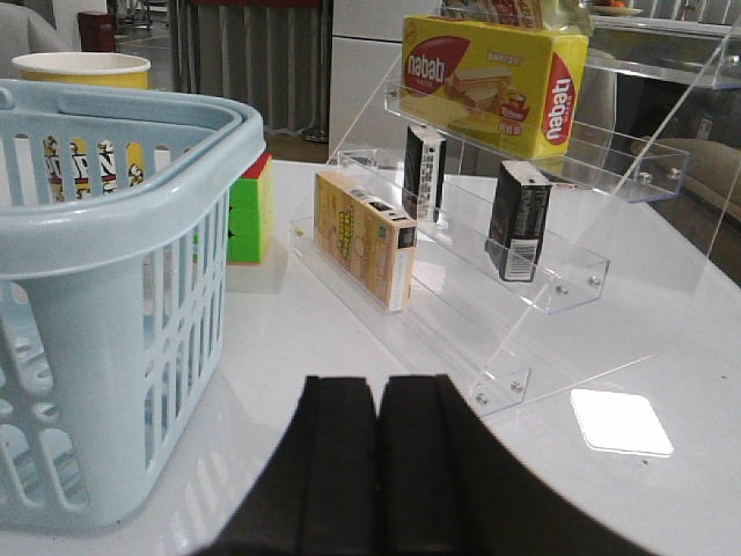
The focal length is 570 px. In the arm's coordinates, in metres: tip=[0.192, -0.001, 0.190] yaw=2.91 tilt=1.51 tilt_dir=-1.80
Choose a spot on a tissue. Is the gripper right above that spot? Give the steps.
Tissue: pixel (516, 221)
Going straight down, the gripper lands: below the image
Error right in the image ≈ 0.097 m
Error up in the image ≈ 0.268 m
Image right, in the arm's axes = (cos(yaw), sin(yaw)) = (cos(2.91), sin(2.91)) = (-0.973, 0.230)
Image up, in the arm's axes = (-sin(yaw), cos(yaw)) = (-0.230, -0.973)
Move = error right × image right + error up × image up = 0.097 × (-0.973, 0.230) + 0.268 × (-0.230, -0.973) = (-0.156, -0.238) m
New position = tip + move = (0.192, -0.001) + (-0.156, -0.238) = (0.036, -0.239) m
Distance to move = √((-0.156)² + (-0.238)²) = 0.285 m
Lined up (within 0.02 m)? 0.285 ≥ 0.02, so no
